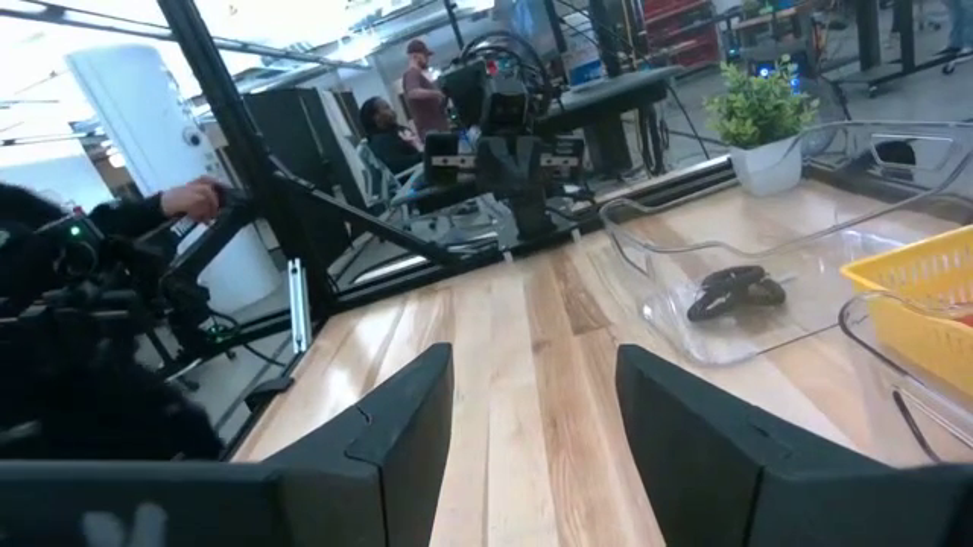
What's the fingertip-to-target distance if the target is the yellow tray seen at x=923, y=272? (in millimeters) Just the number. -> 372
